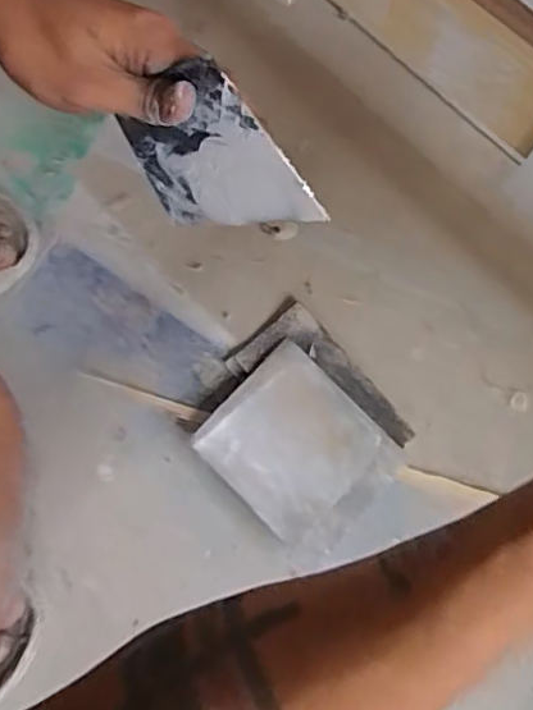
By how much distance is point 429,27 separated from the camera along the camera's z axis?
0.36 metres

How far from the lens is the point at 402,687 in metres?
0.29

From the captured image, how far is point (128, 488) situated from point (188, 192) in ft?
0.82

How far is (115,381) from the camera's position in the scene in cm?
58.3

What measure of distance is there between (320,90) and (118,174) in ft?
0.67

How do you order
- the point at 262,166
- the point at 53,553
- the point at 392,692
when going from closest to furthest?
the point at 392,692 < the point at 262,166 < the point at 53,553

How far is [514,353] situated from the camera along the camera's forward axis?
1.935 ft

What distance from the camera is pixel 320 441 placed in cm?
57.1

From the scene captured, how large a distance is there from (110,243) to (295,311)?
0.17 meters

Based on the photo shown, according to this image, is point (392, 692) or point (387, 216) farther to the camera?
point (387, 216)

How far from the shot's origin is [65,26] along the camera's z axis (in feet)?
1.10

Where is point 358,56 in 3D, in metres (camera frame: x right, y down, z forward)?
(0.089, -0.290, 0.650)

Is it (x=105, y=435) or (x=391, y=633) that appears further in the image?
(x=105, y=435)

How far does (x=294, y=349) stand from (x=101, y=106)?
0.928 feet

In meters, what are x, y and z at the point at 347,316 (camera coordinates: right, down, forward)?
(0.068, -0.036, 0.598)

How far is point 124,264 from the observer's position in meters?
0.61

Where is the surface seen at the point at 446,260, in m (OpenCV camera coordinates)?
(0.155, -0.084, 0.605)

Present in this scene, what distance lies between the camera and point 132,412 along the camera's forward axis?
1.899 feet

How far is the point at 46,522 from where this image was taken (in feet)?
1.87

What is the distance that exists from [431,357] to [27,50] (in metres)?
0.39

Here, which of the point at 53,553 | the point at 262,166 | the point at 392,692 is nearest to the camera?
the point at 392,692

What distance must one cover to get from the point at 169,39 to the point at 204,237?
0.909ft
